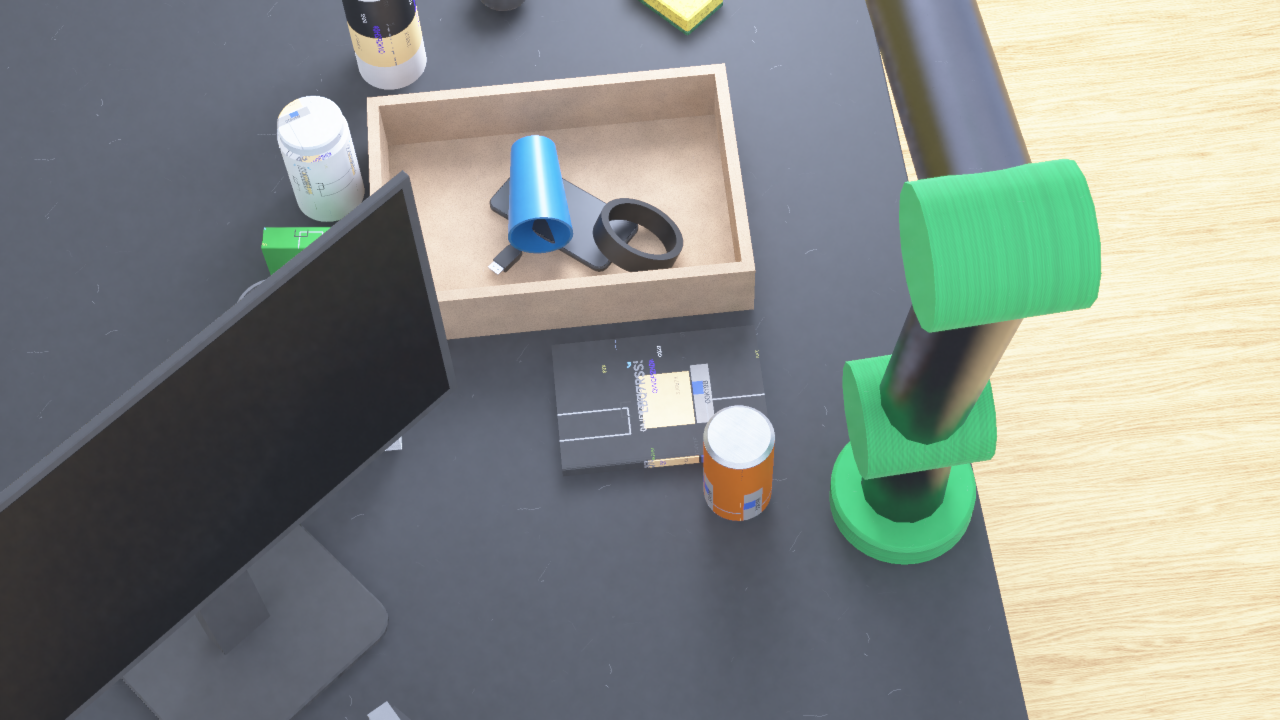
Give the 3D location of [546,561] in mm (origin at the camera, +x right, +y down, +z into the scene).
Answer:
(-90, 194, 1912)

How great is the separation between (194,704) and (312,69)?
74.4 cm

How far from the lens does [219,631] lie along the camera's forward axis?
5.984ft

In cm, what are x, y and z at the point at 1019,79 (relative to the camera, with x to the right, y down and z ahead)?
(57.0, -42.1, 298.7)

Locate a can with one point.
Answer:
[738, 462]

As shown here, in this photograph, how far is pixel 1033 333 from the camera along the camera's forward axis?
2771 mm

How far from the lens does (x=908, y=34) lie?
146.6 centimetres

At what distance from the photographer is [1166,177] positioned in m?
2.892

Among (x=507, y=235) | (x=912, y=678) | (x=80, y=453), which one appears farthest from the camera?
(x=507, y=235)

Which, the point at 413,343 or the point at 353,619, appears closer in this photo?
the point at 413,343

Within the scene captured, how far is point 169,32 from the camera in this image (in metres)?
2.245

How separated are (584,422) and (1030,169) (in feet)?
2.345

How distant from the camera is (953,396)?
1589mm

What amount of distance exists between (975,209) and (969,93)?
0.393 feet

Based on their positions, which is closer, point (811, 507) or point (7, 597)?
point (7, 597)

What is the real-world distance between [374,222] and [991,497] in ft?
4.331

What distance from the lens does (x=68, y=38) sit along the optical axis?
2246mm

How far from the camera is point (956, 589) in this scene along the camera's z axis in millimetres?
1885
